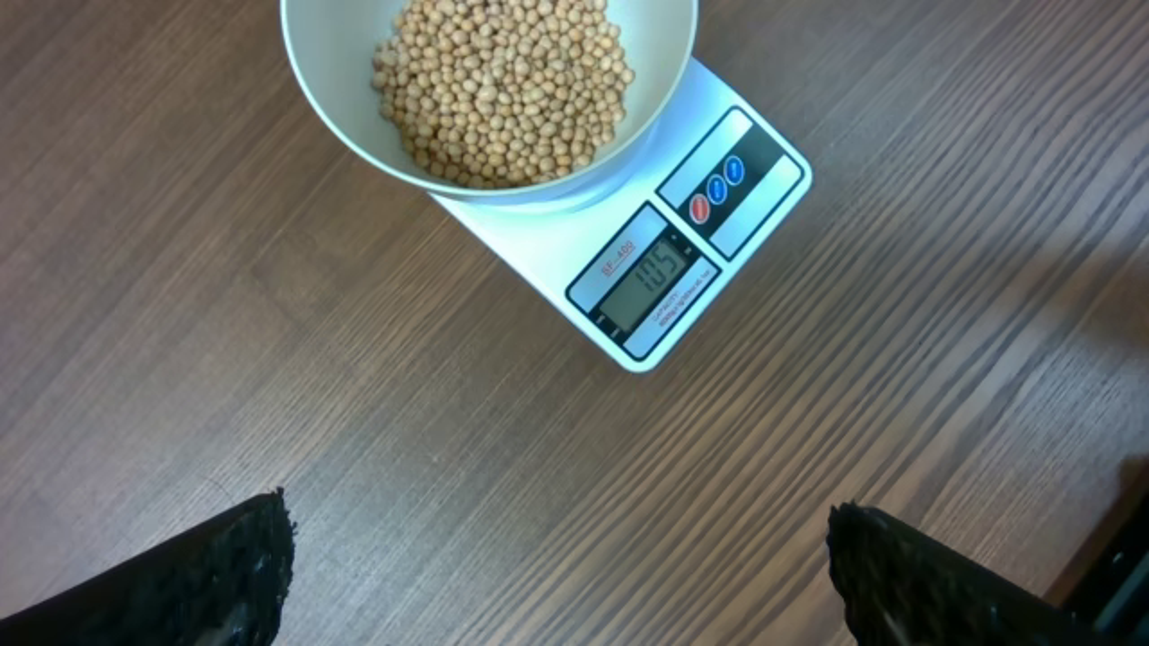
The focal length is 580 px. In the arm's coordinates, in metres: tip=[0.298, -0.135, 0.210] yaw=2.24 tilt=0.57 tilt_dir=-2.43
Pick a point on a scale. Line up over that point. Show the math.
Scale: pixel (636, 248)
Going straight down, the gripper lands at: (584, 434)
Offset right in the picture ~ 0.027 m
Offset up in the picture ~ 0.097 m
Picture right, in the arm's axes = (cos(yaw), sin(yaw)) = (cos(2.24), sin(2.24)) = (-0.620, 0.784)
Picture up, in the arm's axes = (-sin(yaw), cos(yaw)) = (-0.784, -0.620)
Move = offset right * picture right + offset up * picture up = 0.027 * (-0.620, 0.784) + 0.097 * (-0.784, -0.620) = (-0.093, -0.039) m
New position = tip + move = (0.298, -0.135) + (-0.093, -0.039) = (0.205, -0.174) m
Distance to move = sqrt((-0.093)**2 + (-0.039)**2) = 0.101 m
Lined up to begin with (within 0.02 m)? 0.101 >= 0.02, so no
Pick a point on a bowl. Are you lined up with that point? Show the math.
Bowl: pixel (336, 29)
Going straight down, the gripper lands at: (584, 434)
Offset right in the picture ~ -0.109 m
Offset up in the picture ~ 0.181 m
Picture right, in the arm's axes = (cos(yaw), sin(yaw)) = (cos(2.24), sin(2.24)) = (-0.620, 0.784)
Picture up, in the arm's axes = (-sin(yaw), cos(yaw)) = (-0.784, -0.620)
Move = offset right * picture right + offset up * picture up = -0.109 * (-0.620, 0.784) + 0.181 * (-0.784, -0.620) = (-0.074, -0.198) m
New position = tip + move = (0.298, -0.135) + (-0.074, -0.198) = (0.224, -0.333) m
Distance to move = sqrt((-0.074)**2 + (-0.198)**2) = 0.211 m
Lined up (within 0.02 m)? 0.211 >= 0.02, so no
